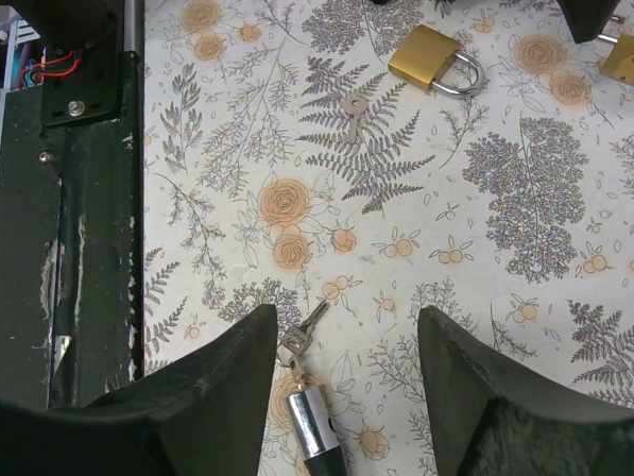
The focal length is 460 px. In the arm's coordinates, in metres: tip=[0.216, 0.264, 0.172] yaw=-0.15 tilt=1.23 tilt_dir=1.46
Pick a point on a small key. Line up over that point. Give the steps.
Small key: at (356, 105)
Going straight down, the gripper lands at: (377, 373)
Gap right in the image: about -0.012 m
Gap up in the image: about 0.212 m
Image right, in the arm's axes = (cos(yaw), sin(yaw)) = (cos(-0.15), sin(-0.15)) = (0.989, -0.149)
Image up, in the arm's axes = (-sin(yaw), cos(yaw)) = (0.149, 0.989)
Move = gap right * image right + gap up * image up = -0.012 * (0.989, -0.149) + 0.212 * (0.149, 0.989) = (0.020, 0.211) m
New position = tip + move = (0.216, 0.264) + (0.020, 0.211) = (0.236, 0.475) m
Distance to move = sqrt(0.020^2 + 0.211^2) = 0.212 m
Lined up already (within 0.02 m)? 0.212 >= 0.02, so no
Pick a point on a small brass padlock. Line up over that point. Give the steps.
Small brass padlock: at (428, 52)
Going straight down, the gripper lands at: (377, 373)
Gap right in the image: about 0.048 m
Gap up in the image: about 0.245 m
Image right, in the arm's axes = (cos(yaw), sin(yaw)) = (cos(-0.15), sin(-0.15)) = (0.989, -0.149)
Image up, in the arm's axes = (-sin(yaw), cos(yaw)) = (0.149, 0.989)
Move = gap right * image right + gap up * image up = 0.048 * (0.989, -0.149) + 0.245 * (0.149, 0.989) = (0.084, 0.235) m
New position = tip + move = (0.216, 0.264) + (0.084, 0.235) = (0.300, 0.499) m
Distance to move = sqrt(0.084^2 + 0.235^2) = 0.250 m
Lined up already (within 0.02 m)? 0.250 >= 0.02, so no
